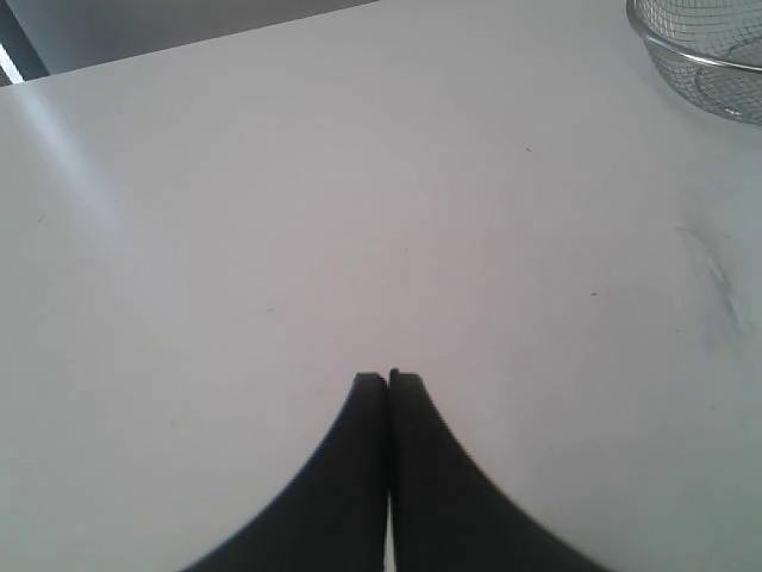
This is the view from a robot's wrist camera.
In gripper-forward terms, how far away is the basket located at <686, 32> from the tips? 356 mm.
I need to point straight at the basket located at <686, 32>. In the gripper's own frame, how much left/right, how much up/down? 219 mm right and 75 mm up.
